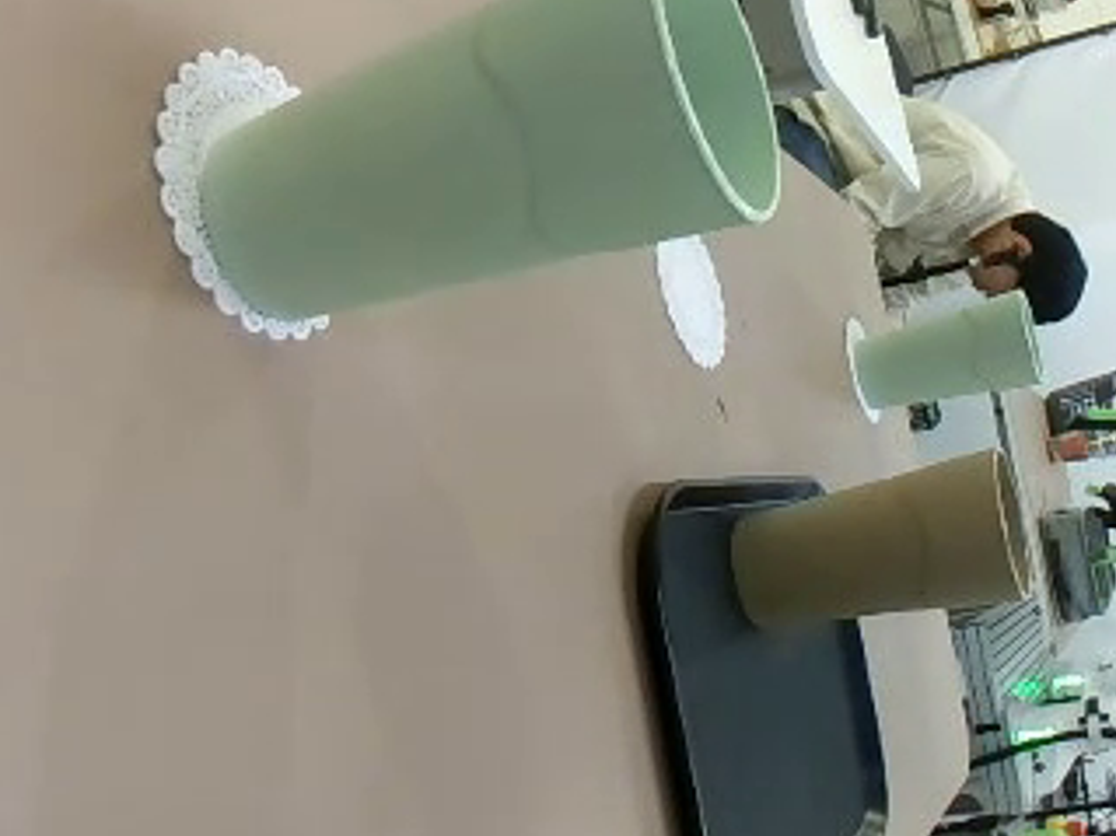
Which would be the incorrect pick if the instruction was 'take the one on the left in this view', the tan cup @ (932, 536) or the mint cup @ (582, 117)?
=> the tan cup
Pulled directly away from the camera, would the tan cup @ (932, 536) lead the way ahead of the mint cup @ (582, 117)?
=> yes
Which object has less sideways clearance from the picture's right border, the mint cup @ (582, 117) or the tan cup @ (932, 536)?
=> the tan cup
Looking from the bottom of the picture upward, is the tan cup @ (932, 536) seen later than the mint cup @ (582, 117)?
=> no
